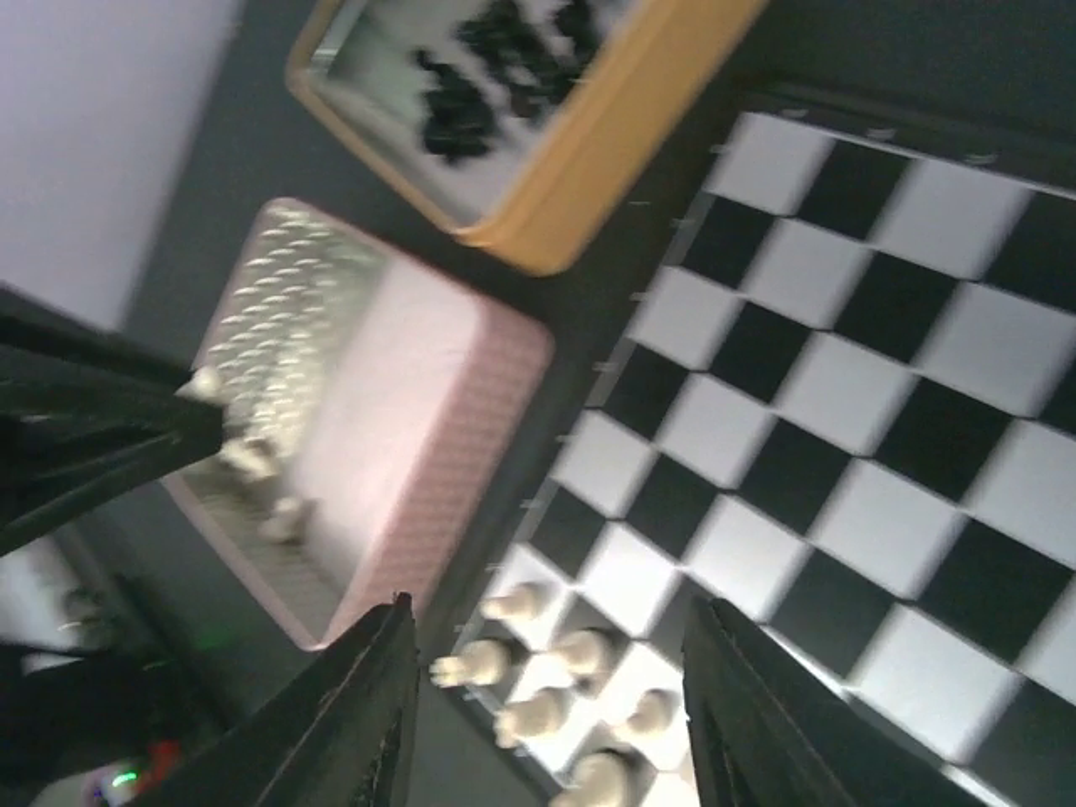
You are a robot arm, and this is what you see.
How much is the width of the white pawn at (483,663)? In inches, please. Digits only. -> 0.6
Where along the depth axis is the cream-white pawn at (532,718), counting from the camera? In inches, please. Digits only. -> 9.4
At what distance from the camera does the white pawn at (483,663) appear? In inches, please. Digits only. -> 10.4
